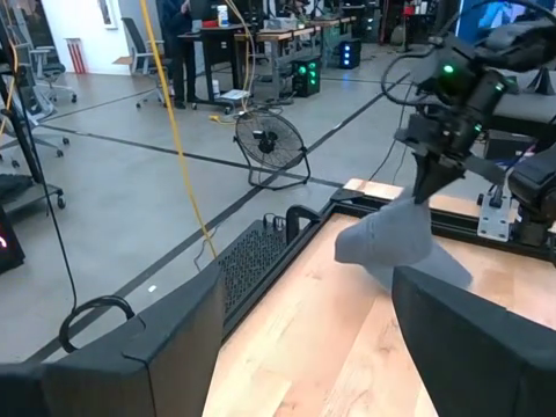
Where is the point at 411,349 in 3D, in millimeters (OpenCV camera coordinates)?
(34, 36, 95)

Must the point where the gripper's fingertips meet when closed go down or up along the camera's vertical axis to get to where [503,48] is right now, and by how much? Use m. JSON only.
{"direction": "up", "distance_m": 0.235}

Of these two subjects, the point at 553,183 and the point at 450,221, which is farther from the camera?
the point at 450,221

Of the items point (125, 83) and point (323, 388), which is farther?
point (125, 83)

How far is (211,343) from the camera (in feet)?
0.295

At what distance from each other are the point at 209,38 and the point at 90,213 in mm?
2649

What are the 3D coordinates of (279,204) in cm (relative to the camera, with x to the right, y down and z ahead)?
(0.9, -2.8, 262.0)

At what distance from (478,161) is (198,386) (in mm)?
521

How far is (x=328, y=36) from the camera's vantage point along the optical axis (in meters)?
5.922

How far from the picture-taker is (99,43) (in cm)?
584.1

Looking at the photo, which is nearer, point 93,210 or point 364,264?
point 364,264

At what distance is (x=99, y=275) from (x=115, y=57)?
16.463ft

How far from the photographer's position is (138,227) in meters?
2.429

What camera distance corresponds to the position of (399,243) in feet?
1.867

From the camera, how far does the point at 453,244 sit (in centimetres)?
70.7

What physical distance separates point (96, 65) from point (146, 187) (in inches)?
168.68

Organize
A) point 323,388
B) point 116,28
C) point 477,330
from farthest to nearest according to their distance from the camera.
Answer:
point 116,28, point 323,388, point 477,330

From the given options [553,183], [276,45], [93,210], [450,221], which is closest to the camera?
[553,183]

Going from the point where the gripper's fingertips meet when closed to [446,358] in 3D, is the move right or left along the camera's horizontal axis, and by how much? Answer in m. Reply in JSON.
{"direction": "right", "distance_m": 0.028}

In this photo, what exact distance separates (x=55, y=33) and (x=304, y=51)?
4.090 meters

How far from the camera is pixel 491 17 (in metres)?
1.051

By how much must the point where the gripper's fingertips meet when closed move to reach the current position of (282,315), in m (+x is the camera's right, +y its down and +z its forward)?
(-0.002, 0.142, 0.458)

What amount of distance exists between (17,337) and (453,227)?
187.4 cm

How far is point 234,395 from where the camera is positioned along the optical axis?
45.4 cm

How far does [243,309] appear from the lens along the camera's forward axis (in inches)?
22.09

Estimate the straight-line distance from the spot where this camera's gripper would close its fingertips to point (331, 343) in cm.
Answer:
44.8

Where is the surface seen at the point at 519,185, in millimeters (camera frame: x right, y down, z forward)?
(403, -38, 633)
